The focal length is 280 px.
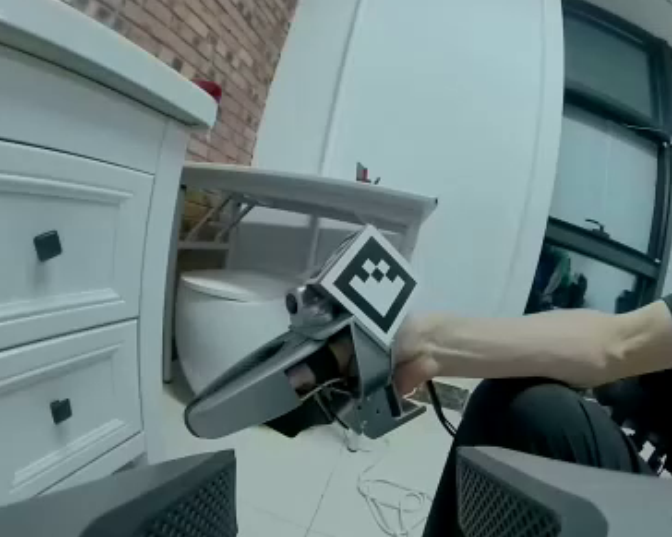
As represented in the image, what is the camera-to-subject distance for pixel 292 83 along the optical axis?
4.246 feet

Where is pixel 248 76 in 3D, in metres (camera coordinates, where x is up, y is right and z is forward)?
(0.858, -0.388, 1.129)

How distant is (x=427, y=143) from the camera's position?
1119 millimetres

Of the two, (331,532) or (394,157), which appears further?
(394,157)

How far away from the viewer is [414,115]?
113.5 cm

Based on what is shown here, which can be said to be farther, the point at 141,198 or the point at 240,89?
the point at 240,89

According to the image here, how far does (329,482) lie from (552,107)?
163.7cm

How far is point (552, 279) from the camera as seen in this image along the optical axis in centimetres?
126.6

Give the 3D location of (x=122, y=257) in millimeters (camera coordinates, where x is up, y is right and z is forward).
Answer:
(25, -300, 348)

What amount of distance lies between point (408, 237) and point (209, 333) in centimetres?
56.9

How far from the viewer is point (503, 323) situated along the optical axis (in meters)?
0.232

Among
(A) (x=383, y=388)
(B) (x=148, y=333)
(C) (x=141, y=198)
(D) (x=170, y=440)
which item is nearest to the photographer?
(A) (x=383, y=388)

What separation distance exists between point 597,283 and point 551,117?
927mm

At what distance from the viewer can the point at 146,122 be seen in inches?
12.97

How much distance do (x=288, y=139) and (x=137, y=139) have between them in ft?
3.478

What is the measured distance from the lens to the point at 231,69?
1.014 meters

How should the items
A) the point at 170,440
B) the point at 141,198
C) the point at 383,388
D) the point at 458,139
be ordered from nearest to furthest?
1. the point at 383,388
2. the point at 141,198
3. the point at 170,440
4. the point at 458,139

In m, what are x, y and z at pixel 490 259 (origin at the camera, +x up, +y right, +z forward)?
(0.052, 0.619, 1.041)

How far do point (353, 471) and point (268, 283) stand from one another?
594mm

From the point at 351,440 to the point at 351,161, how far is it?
109.0 cm

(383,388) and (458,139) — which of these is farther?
(458,139)

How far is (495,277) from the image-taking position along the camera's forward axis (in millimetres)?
1033

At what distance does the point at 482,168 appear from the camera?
1.056 metres
